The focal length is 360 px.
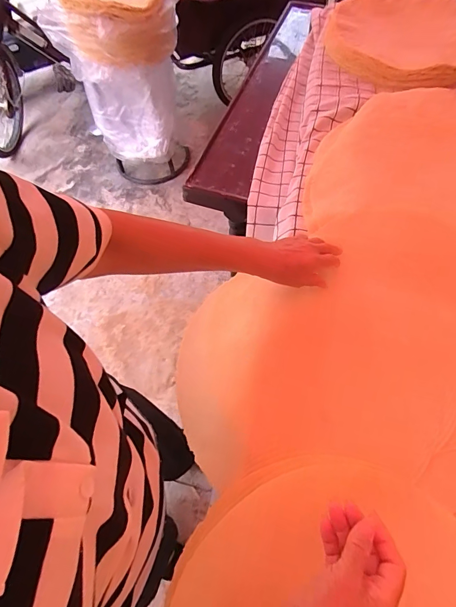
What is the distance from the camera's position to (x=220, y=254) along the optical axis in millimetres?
470

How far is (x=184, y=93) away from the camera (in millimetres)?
2088

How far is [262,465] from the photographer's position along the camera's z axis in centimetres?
44.9

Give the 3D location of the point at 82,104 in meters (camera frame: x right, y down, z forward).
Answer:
(-0.787, -1.097, 1.978)

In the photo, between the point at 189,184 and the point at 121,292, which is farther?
the point at 121,292

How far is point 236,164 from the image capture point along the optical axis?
0.755 meters

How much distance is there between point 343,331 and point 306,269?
0.354 ft

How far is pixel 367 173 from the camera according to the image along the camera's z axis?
0.625 metres

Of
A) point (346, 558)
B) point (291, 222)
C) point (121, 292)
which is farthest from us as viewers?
point (121, 292)

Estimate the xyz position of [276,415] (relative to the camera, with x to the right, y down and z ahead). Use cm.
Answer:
(6.6, 14.7, 48.3)

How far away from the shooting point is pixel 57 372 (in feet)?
0.837

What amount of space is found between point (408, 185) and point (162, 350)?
39.69 inches

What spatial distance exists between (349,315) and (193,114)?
1.942m

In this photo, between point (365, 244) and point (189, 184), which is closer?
point (365, 244)

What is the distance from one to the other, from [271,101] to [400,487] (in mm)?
825

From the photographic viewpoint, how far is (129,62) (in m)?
1.240

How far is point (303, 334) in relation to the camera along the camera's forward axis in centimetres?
51.5

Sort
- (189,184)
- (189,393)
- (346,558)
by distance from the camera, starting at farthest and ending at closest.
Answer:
(189,184) → (189,393) → (346,558)

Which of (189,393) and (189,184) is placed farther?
(189,184)

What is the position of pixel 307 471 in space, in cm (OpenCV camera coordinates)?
(9.7, 19.9, 43.6)

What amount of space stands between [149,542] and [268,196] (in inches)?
22.97

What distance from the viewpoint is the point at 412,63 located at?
2.752 ft

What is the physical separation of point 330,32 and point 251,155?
42.2 centimetres
